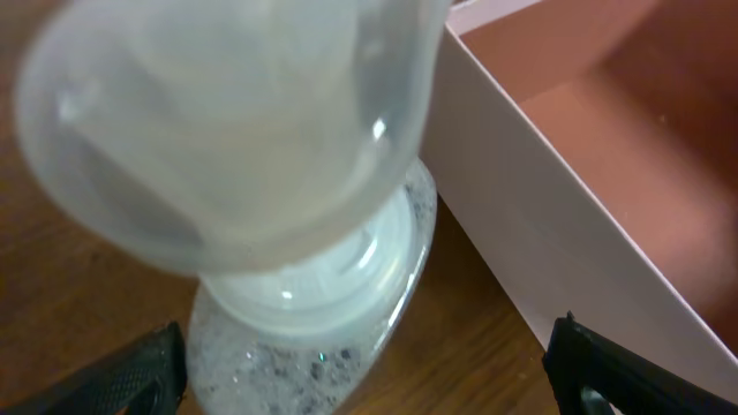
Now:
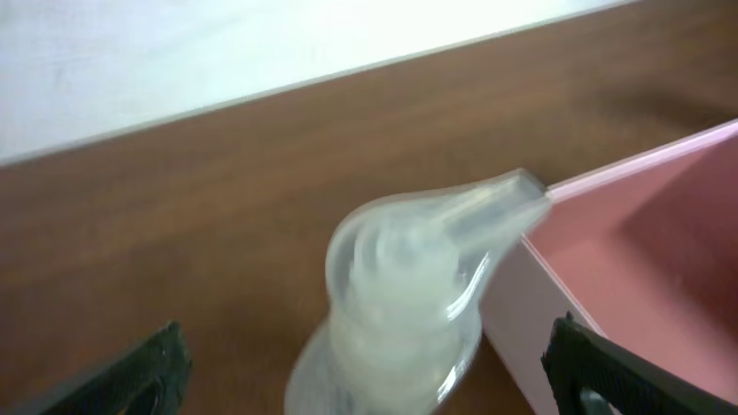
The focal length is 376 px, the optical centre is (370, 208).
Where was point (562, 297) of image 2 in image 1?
[513, 118]
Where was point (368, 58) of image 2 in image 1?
out of view
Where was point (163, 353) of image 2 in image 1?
on the gripper
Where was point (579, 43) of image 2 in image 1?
out of view
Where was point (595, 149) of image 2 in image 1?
out of view
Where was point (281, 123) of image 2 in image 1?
out of view
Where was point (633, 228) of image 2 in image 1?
[618, 66]
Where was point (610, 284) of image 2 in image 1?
[586, 131]
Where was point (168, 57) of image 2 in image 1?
out of view
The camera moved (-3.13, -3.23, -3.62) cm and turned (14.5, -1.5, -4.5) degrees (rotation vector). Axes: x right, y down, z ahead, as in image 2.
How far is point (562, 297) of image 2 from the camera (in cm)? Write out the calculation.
In image 1: (513, 118)
Lens distortion: small
Without the rotation = (513, 118) rotated by (-14.5, 1.5, 4.5) degrees = (524, 226)
Disparity in y = 226 - 297 = -71 px
Pixels from centre = 226 - 208 = 18 px
Depth = (focal length * move down - pixels from centre * move ahead) / disparity = (376 * (-3.23) - 18 * (-3.62)) / (-71) = (-1214.48 - (-65.16)) / (-71) = -1149.32 / (-71) = 16.2 cm
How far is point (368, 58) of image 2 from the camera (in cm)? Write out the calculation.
In image 1: out of view, so can't triangulate
Depth ≈ 43.4 cm
